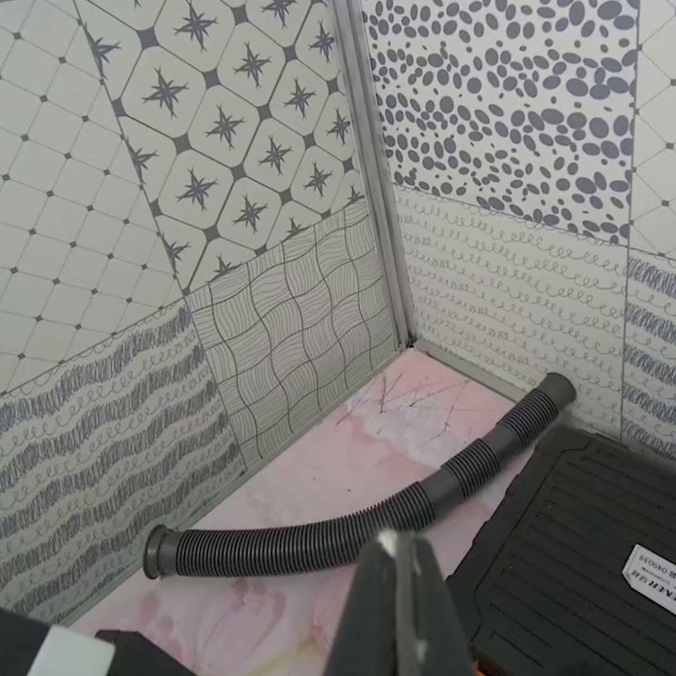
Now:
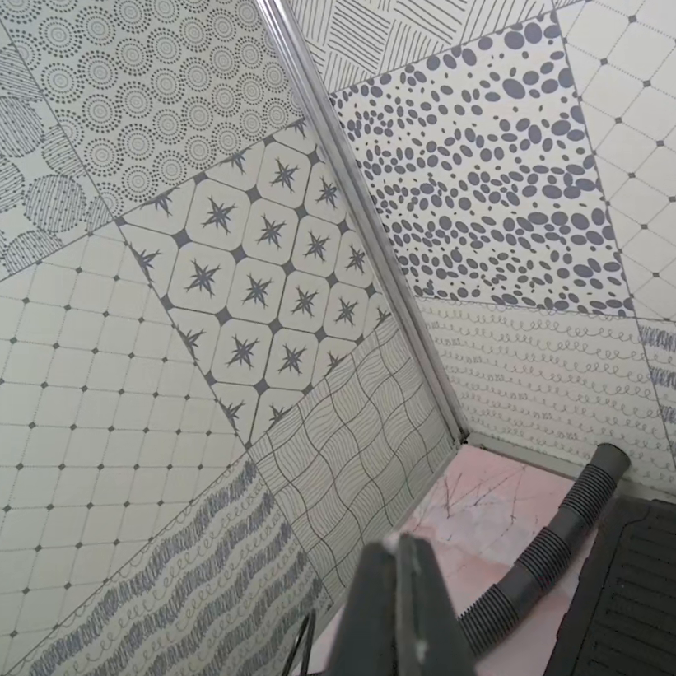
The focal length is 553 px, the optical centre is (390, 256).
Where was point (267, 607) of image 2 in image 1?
[178, 459]
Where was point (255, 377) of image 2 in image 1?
[206, 221]
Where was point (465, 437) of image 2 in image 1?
[412, 342]
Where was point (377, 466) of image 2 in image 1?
[318, 349]
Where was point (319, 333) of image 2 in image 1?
[285, 195]
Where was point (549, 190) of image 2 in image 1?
[574, 85]
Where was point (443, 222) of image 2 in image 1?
[444, 104]
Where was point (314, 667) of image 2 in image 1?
[216, 526]
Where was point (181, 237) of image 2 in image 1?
[147, 37]
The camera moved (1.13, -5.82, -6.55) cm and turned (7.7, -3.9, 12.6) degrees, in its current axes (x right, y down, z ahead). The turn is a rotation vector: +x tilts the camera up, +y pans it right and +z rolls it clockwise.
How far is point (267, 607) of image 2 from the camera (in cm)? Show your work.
Same point in image 1: (178, 459)
Lens distortion: small, but non-square pixels can throw off triangulation
Depth ≈ 78.5 cm
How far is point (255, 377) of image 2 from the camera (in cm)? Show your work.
Same point in image 1: (206, 221)
Lens distortion: small, but non-square pixels can throw off triangulation
Depth ≈ 76.9 cm
